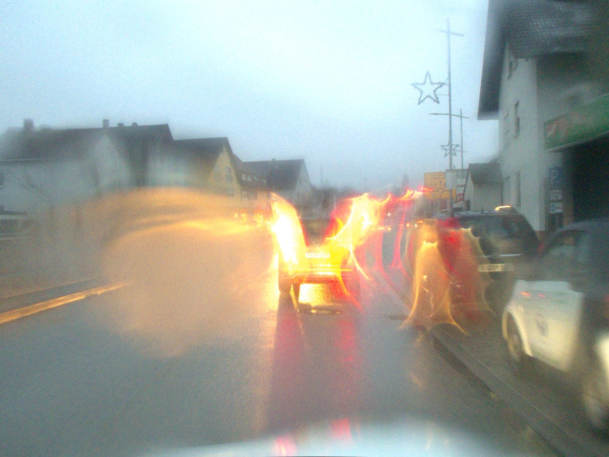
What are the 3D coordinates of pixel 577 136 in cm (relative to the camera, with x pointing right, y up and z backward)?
(544, 175, -1217)

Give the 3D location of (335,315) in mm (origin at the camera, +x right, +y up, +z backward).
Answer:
(510, -1387, -10248)

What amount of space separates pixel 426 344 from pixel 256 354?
2.25m

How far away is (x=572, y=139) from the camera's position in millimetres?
12344

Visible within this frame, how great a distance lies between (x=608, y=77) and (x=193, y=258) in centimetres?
1581

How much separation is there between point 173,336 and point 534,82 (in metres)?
18.4

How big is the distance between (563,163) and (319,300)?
600 cm

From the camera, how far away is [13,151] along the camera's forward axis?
5565 cm

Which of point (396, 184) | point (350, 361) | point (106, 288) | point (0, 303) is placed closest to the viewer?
point (350, 361)

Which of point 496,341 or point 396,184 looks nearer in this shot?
point 496,341

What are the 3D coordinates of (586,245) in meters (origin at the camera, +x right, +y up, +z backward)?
(2.26, -0.13, -4.89)

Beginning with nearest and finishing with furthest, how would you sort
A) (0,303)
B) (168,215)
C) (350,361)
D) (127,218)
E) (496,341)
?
1. (350,361)
2. (496,341)
3. (0,303)
4. (127,218)
5. (168,215)

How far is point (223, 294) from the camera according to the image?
43.5ft

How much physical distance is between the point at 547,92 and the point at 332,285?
1308 centimetres

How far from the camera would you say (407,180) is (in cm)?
3566

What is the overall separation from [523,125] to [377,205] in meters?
12.6

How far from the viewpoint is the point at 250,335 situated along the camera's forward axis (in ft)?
28.0

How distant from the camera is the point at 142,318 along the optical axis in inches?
391

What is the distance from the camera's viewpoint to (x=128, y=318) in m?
9.71

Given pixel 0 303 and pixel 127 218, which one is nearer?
pixel 0 303

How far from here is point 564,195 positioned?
13.2m

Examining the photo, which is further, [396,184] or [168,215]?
[168,215]

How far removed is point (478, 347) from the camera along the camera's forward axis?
7676mm
